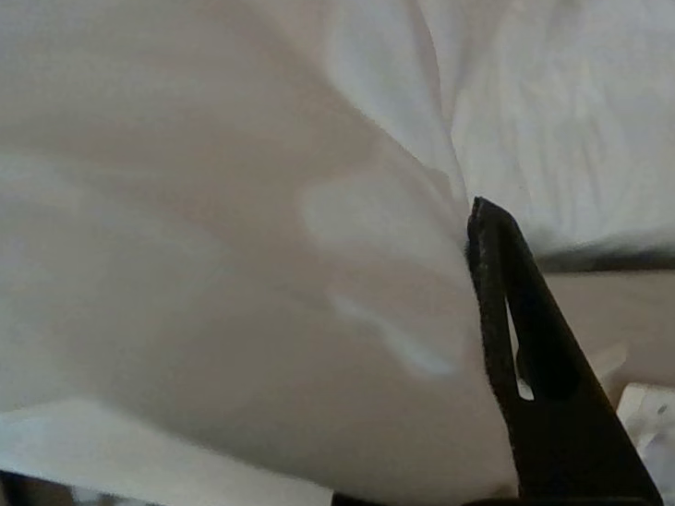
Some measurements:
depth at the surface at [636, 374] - 23.7 inches
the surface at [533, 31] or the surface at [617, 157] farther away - The surface at [617, 157]
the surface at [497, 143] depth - 17.9 inches
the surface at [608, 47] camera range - 18.2 inches
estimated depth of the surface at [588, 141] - 19.5 inches
